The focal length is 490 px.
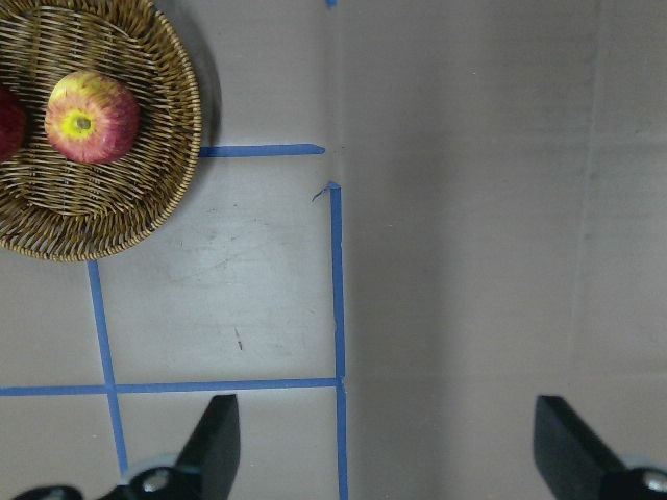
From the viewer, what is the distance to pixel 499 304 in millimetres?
488

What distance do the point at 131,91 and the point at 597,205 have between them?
443 mm

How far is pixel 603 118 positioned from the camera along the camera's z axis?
445mm

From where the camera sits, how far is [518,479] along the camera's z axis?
541 mm

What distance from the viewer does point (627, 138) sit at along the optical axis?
450mm

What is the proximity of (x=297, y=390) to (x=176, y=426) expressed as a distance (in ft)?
0.45

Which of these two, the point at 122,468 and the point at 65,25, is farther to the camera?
the point at 122,468

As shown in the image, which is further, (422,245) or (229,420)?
(422,245)

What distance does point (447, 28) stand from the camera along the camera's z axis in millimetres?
423

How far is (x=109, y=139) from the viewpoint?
381 millimetres

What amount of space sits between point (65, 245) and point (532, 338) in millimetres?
457

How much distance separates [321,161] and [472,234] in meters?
0.16

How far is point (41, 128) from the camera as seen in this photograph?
43.3 centimetres

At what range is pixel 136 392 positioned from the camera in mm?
505

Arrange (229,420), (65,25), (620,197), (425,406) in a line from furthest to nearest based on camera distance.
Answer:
(425,406), (620,197), (65,25), (229,420)

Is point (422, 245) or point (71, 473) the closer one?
point (422, 245)

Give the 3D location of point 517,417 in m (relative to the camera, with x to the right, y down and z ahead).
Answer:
(0.187, 0.180, 0.521)

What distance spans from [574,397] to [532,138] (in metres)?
0.28

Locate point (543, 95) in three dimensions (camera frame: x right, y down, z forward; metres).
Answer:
(0.182, -0.139, 0.439)

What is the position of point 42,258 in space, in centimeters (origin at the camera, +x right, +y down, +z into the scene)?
(-26.3, 0.8, 42.5)

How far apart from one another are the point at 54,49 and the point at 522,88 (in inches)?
16.18

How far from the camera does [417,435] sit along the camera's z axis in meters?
0.52

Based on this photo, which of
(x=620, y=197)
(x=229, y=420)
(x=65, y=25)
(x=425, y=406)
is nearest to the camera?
(x=229, y=420)
